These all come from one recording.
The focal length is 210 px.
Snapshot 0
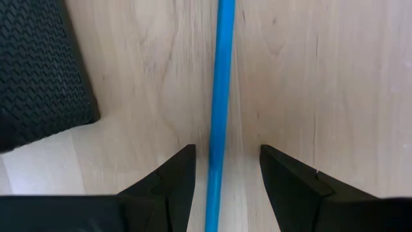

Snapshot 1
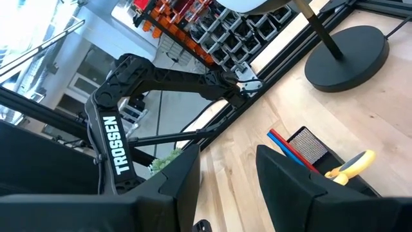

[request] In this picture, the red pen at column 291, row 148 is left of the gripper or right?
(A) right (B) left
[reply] (A)
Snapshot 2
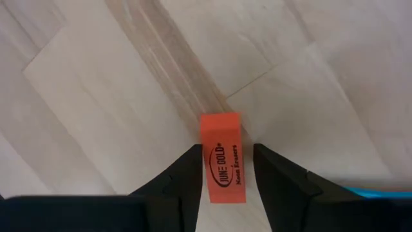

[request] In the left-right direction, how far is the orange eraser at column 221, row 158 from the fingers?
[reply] 4 millimeters to the left
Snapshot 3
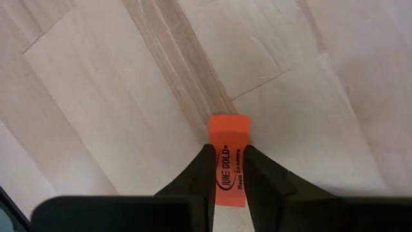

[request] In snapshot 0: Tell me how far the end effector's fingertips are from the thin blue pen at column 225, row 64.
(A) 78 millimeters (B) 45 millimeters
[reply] (B)
